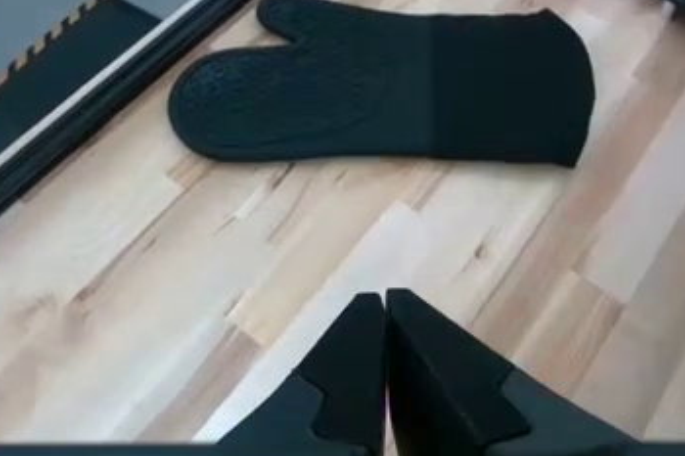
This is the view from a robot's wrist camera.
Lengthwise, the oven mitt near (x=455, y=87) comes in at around 33.3 cm.
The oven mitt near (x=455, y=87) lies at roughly 51.3 cm from the camera.
